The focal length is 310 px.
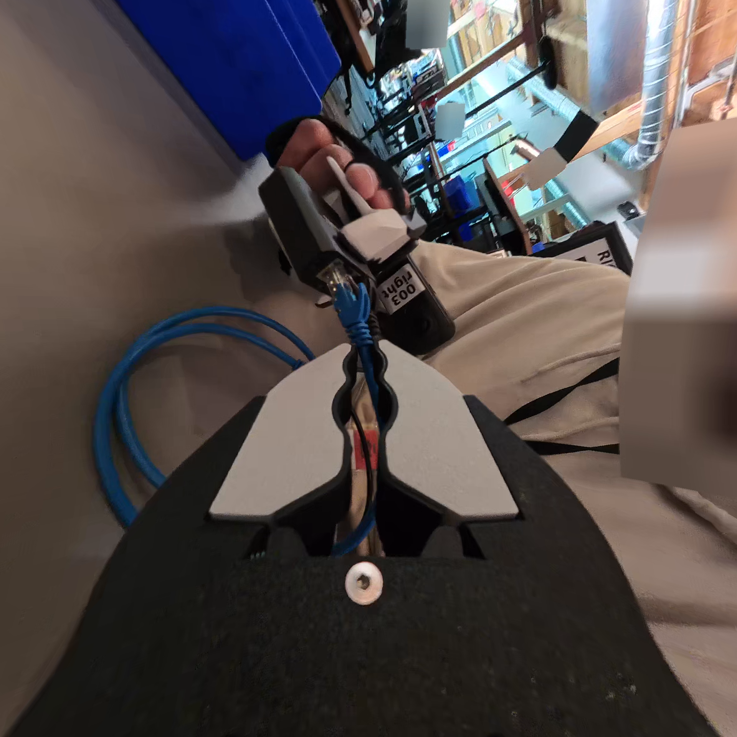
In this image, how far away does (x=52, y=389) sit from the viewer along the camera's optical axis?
5.40 inches

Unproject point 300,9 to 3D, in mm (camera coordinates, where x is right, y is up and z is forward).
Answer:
(-81, 424, 366)

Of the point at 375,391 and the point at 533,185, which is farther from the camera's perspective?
the point at 533,185

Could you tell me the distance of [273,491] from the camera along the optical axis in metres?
0.07

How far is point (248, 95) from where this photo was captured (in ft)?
0.89

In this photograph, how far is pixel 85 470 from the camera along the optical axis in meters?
0.14

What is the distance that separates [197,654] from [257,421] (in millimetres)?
50

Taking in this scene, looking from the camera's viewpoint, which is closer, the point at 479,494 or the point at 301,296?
the point at 479,494

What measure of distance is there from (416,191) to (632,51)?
2492 millimetres

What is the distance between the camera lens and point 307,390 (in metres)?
0.10

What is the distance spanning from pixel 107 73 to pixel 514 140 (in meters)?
2.92

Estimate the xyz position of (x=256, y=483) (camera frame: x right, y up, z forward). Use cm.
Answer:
(-2.5, -2.6, 6.9)

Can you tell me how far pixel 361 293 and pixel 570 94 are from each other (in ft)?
23.17

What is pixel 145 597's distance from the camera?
51mm

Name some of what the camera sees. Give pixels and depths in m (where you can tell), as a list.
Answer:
- black switch (303, 231): 0.130 m
- blue ethernet cord (369, 379)
- grey table (80, 199): 0.171 m
- blue bin (239, 60): 0.253 m

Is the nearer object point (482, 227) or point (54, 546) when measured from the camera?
point (54, 546)

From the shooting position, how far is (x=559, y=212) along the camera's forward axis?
4.92m

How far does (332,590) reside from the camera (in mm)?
48
